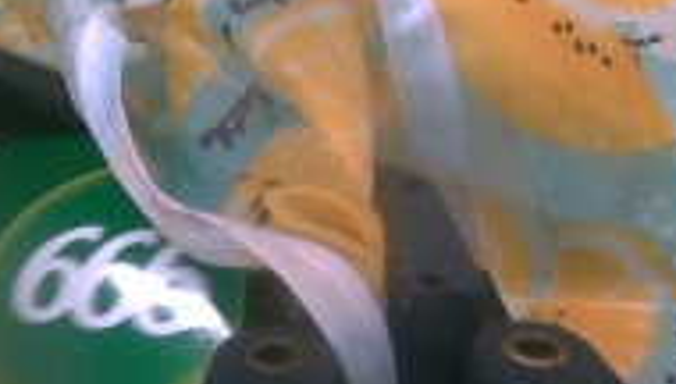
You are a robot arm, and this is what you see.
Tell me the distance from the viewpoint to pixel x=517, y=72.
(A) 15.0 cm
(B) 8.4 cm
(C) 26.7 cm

A

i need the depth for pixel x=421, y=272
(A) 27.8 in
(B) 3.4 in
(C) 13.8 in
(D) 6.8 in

B

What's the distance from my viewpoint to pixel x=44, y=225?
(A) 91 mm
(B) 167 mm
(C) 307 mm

B

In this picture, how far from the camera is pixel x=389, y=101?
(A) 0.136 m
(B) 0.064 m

A

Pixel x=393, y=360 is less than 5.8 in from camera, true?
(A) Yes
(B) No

A

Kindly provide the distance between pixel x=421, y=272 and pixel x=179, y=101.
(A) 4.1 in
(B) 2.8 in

B

